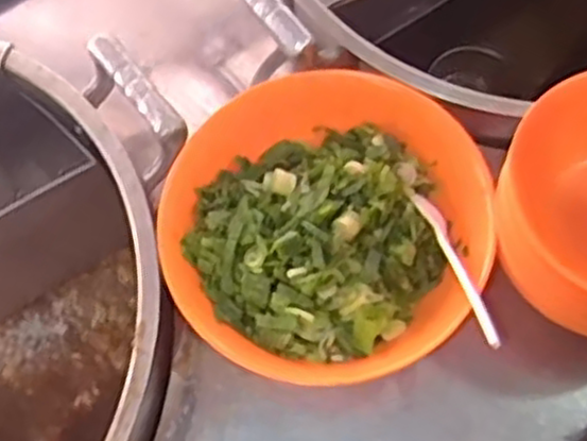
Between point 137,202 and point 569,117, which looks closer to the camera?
point 569,117

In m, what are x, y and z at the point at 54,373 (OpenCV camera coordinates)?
(-0.195, 0.125, 0.656)

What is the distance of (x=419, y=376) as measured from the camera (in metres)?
0.538

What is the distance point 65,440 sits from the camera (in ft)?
2.111

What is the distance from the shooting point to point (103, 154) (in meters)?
0.568

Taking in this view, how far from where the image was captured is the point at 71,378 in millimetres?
655

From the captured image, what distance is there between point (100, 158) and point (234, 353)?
0.592 ft

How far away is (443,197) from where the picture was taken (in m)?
0.551

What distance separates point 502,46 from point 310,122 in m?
0.409

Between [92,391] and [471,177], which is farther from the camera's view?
[92,391]

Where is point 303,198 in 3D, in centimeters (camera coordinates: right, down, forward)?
(0.7, -1.5, 53.1)

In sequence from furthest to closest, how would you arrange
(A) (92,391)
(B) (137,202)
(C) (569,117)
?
(A) (92,391), (B) (137,202), (C) (569,117)

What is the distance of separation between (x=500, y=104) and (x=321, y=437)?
0.261 m

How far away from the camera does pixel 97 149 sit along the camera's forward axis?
0.576 metres

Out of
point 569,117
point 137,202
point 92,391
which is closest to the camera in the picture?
point 569,117

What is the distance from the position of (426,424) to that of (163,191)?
239mm

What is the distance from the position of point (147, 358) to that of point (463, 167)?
0.807ft

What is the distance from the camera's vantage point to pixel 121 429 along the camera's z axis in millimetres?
480

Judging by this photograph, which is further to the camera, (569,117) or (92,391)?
(92,391)

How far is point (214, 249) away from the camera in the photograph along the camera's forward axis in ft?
1.733

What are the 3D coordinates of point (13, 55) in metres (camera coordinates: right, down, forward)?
(-0.207, -0.122, 0.600)

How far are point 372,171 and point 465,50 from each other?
0.440 metres

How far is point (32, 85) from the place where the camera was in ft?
1.959
